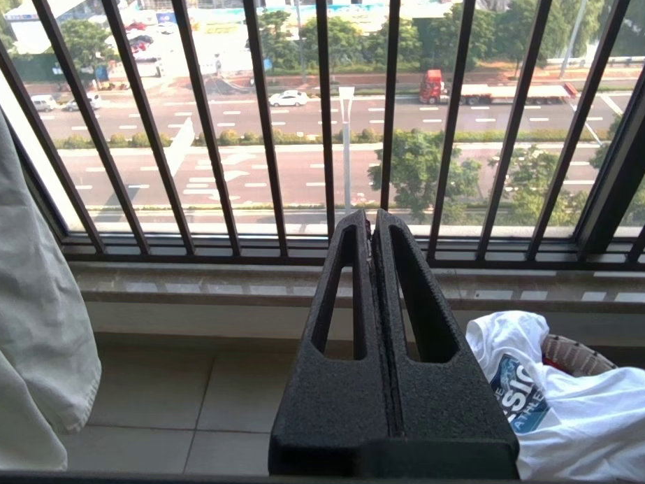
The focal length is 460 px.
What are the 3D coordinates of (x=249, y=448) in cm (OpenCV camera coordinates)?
(-19.8, 55.5, 122.6)

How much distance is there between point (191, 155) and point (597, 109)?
0.895 meters

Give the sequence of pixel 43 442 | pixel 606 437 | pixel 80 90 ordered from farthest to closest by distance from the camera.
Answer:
pixel 80 90 > pixel 606 437 > pixel 43 442

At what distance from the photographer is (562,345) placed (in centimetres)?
97.9

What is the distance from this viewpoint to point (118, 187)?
1.143m

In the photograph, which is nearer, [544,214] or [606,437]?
[606,437]

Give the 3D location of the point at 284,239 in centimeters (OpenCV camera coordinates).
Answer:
(-9.9, -0.7, 120.0)

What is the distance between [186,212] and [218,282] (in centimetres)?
21.3

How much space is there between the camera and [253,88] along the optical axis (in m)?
0.934

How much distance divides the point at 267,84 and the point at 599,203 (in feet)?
2.678

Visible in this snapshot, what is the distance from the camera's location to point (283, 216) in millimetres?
1159

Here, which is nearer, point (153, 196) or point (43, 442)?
point (43, 442)

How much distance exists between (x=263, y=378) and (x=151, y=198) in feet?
1.997

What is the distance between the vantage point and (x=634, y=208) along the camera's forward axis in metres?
1.103

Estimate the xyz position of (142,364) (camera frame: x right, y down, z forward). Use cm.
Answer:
(-55.7, 38.0, 142.1)

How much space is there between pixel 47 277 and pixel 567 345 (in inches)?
39.46

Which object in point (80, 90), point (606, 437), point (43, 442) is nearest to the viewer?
point (43, 442)

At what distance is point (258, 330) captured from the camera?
1.358 metres

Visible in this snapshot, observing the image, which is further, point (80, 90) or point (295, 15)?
point (80, 90)

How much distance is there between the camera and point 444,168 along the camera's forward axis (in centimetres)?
101.4

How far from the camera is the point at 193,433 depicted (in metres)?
1.264

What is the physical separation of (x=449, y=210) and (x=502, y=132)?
0.243 meters

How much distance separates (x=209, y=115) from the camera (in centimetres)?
98.7
